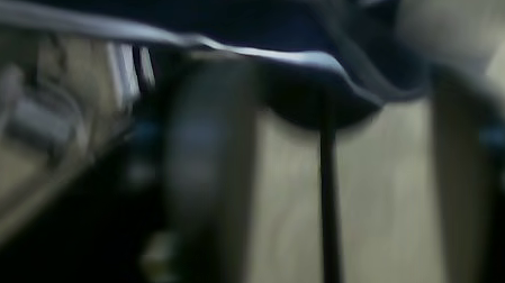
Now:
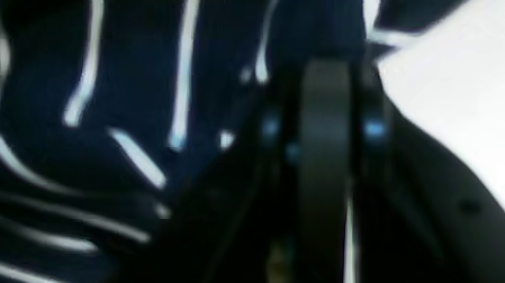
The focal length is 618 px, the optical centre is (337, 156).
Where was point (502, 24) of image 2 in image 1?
out of view
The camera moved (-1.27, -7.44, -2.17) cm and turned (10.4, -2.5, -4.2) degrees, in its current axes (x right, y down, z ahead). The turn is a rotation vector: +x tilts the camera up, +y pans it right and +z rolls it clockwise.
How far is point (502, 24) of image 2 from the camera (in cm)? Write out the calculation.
Same point in image 1: out of view, so can't triangulate
Depth by eye ≈ 17.6 cm
